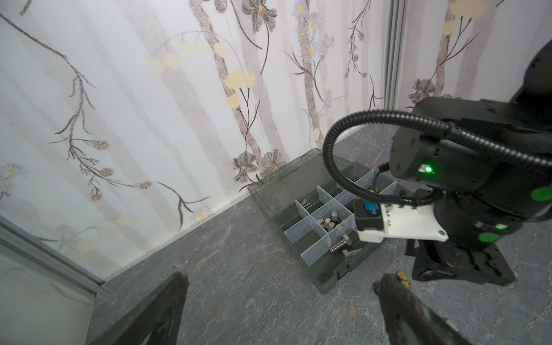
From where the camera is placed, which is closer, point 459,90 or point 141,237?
point 141,237

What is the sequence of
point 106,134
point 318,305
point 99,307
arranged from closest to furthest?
point 318,305
point 106,134
point 99,307

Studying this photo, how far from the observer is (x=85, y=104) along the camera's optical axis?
38.7 cm

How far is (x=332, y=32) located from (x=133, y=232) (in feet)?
2.633

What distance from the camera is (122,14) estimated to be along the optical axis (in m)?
0.360

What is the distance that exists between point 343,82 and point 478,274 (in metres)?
0.646

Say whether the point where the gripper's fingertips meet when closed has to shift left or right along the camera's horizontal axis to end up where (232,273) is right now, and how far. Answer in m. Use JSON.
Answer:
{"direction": "left", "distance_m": 0.110}

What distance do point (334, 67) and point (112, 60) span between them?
0.597m

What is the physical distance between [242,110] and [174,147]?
207 millimetres

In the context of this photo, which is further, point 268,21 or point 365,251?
point 268,21

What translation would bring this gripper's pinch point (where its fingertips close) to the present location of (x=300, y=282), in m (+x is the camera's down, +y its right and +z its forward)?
(0.164, 0.042, 0.296)

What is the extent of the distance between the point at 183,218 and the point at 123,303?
0.220m

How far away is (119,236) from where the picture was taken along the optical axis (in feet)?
1.693

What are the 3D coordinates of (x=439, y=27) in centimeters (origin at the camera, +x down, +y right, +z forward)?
(-41.9, 49.7, 60.0)

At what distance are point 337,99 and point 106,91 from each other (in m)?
0.660

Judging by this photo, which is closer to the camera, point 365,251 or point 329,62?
point 365,251

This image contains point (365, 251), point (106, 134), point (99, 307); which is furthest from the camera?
point (99, 307)

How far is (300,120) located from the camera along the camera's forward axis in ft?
2.196

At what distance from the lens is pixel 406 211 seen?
22.0 centimetres

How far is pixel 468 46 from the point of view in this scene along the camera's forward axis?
564mm

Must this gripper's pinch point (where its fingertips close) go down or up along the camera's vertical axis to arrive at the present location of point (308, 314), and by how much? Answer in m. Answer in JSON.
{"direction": "down", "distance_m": 0.195}

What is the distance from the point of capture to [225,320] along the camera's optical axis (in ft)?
1.211

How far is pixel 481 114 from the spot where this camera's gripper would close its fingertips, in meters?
0.174

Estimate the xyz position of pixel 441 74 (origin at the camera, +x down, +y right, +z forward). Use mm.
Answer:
(-303, 545, 650)

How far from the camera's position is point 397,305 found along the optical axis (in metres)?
0.077

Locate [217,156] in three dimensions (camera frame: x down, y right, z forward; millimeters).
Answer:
(-40, -186, 572)

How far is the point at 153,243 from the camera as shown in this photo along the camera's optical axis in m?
0.569
